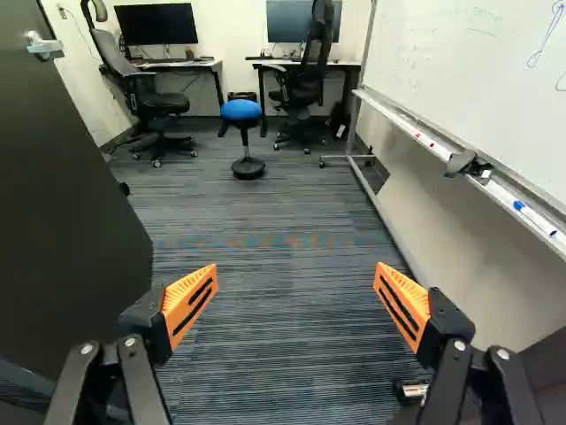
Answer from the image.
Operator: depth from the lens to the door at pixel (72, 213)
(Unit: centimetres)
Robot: It's about 65.0 cm away.
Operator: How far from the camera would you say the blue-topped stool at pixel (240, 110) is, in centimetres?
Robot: 156.0 cm or so.
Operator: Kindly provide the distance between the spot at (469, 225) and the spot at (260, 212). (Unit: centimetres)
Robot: ~120.0 cm
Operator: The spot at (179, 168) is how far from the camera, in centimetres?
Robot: I'd say 206.3 cm.
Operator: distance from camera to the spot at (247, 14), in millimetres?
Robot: Roughly 2329 mm from the viewpoint.
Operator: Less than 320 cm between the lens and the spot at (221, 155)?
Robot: yes
